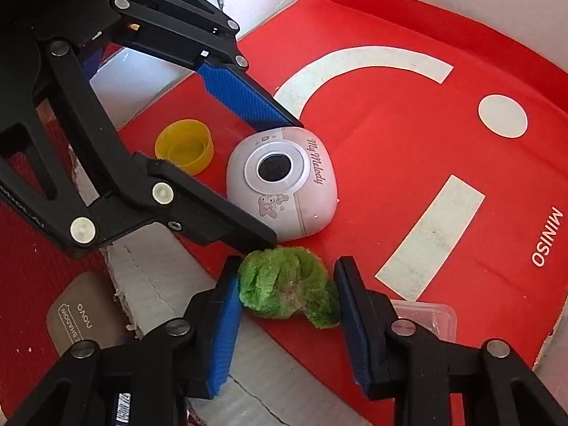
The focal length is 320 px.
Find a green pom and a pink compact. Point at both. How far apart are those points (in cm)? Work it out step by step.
Green pom: at (282, 281), depth ≈ 10.4 cm
Pink compact: at (279, 173), depth ≈ 12.6 cm
Offset across the image ≈ 3.6 cm
Depth offset = 12.6 - 10.4 = 2.2 cm
Total distance = sqrt(offset across the image^2 + depth offset^2) = sqrt(3.6^2 + 2.2^2) = 4.2 cm
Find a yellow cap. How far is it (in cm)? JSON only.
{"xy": [184, 142], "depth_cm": 16.5}
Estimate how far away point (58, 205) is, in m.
0.068
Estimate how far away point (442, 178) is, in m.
0.142
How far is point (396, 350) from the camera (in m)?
0.070
